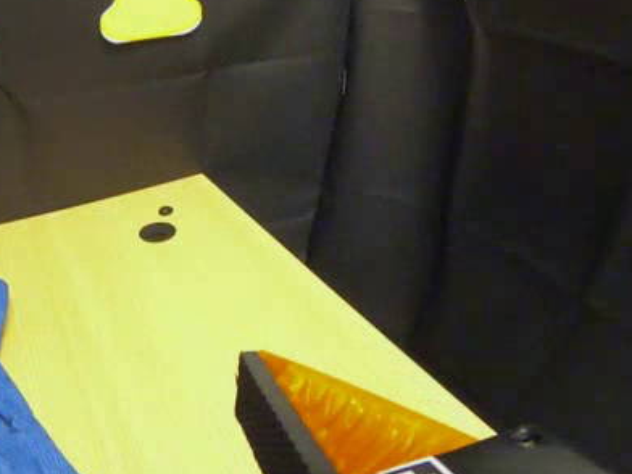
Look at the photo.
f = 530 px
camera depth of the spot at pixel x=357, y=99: 0.91 meters
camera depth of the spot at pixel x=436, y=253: 0.97 meters
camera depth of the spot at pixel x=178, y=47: 0.69 meters
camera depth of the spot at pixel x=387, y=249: 1.02 meters
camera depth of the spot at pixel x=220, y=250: 0.69 meters
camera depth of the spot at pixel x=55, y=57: 0.58 meters
